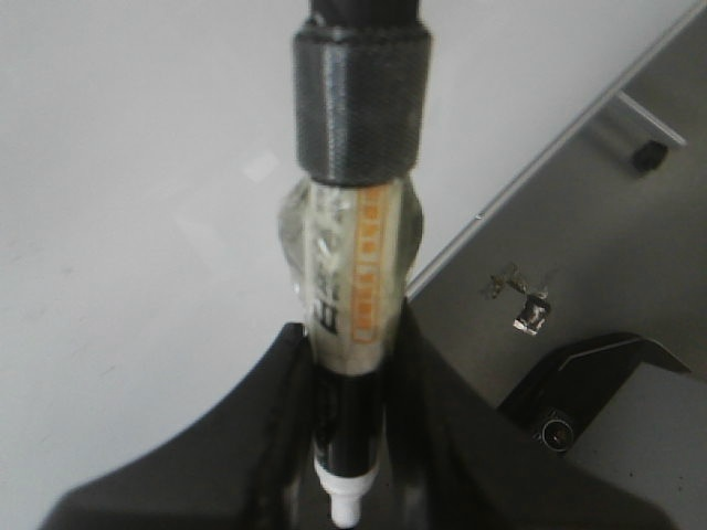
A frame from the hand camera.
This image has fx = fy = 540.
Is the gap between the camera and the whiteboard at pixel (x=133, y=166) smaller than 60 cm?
yes

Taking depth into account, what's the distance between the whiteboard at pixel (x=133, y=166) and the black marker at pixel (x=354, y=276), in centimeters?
20.3 cm

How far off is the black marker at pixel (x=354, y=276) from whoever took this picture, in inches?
3.7 in

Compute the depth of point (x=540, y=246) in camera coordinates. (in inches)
46.9 in

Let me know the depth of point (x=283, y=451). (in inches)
3.1 in

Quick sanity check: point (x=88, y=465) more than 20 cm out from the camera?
yes

